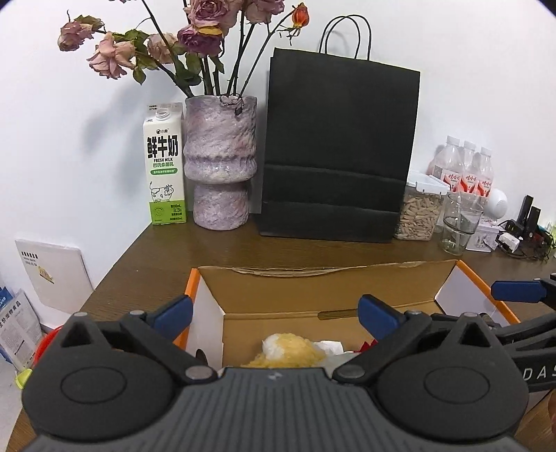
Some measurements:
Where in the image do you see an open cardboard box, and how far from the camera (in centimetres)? (323, 289), 28 cm
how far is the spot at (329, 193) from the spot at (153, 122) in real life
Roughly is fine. Close to 34 cm.
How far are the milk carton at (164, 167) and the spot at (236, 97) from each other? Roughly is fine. Around 18 cm, point to point.
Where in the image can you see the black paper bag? (337, 150)
